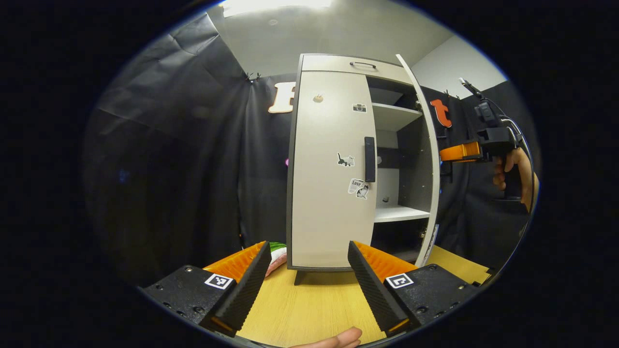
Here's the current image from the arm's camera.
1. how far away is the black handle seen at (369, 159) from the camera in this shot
It's about 40.0 centimeters away.
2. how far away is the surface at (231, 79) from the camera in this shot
It's about 65.6 centimeters away.
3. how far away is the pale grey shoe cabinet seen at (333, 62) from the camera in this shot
It's about 45.4 centimeters away.
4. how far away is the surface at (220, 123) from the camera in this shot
It's about 66.7 centimeters away.
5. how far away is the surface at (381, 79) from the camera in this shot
It's about 47.1 centimeters away.
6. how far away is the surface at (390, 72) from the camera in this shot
It's about 44.8 centimeters away.
